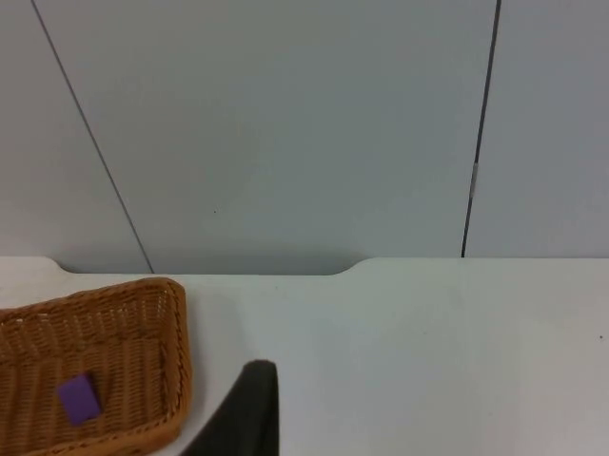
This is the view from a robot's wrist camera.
| pixel [159, 344] distance from viewpoint | 66 cm |
| purple block (x, y) | [79, 397] |
| the basket at pixel [144, 314] depth from viewpoint | 66 cm |
